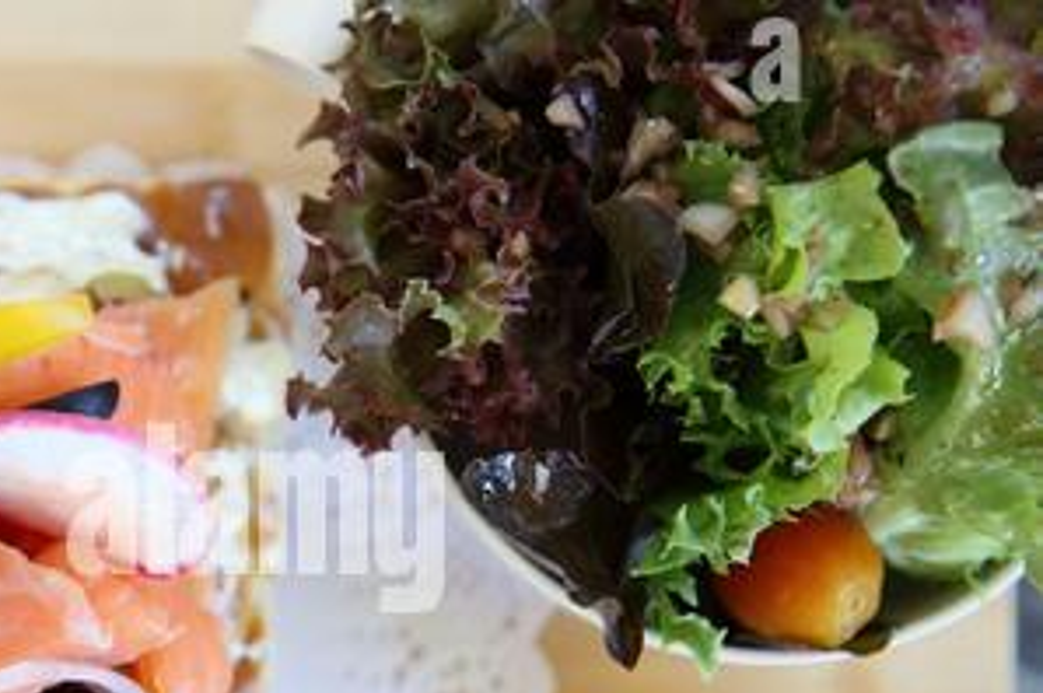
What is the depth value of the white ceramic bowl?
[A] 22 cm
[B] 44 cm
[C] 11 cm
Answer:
B
